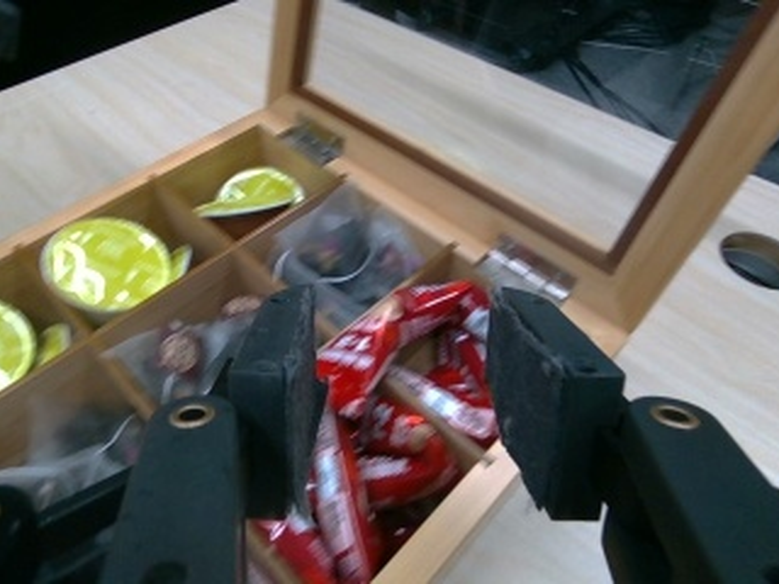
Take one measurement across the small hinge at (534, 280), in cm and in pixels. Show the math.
Actual size ≈ 3.6 cm
Edges: (489, 254), (565, 298)
Apparent size = √((565 − 489)² + (298 − 254)²) = 88 px
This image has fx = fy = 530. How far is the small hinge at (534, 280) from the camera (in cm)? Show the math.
Depth = focal length × actual size ÷ apparent size = 530 × 3.6 ÷ 88 = 21.7 cm
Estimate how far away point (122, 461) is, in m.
0.205
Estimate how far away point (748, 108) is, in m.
0.157
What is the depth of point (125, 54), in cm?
50.1
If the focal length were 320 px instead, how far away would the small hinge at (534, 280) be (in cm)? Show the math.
Depth = focal length × actual size ÷ apparent size = 320 × 3.6 ÷ 88 = 13.1 cm
